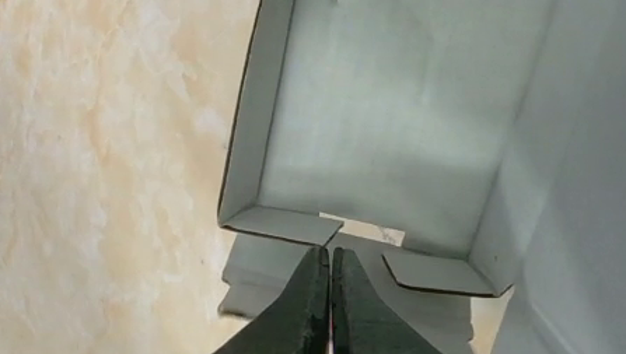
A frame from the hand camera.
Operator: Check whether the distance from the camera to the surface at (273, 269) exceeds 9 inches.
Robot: no
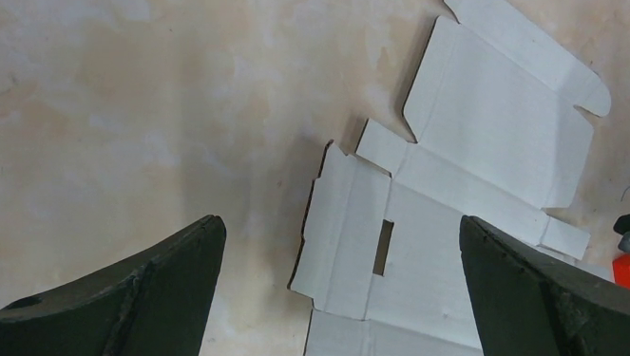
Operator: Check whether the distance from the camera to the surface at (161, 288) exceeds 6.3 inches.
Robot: no
